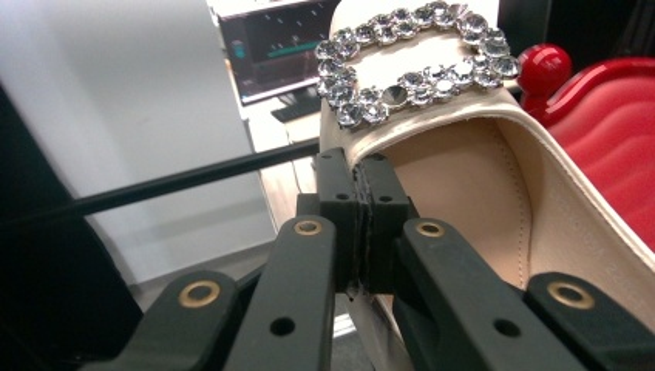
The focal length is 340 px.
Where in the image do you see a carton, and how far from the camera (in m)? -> No carton in view.
Give me the depth of the point at column 76, row 125. (in m) Just the number. -> 1.22
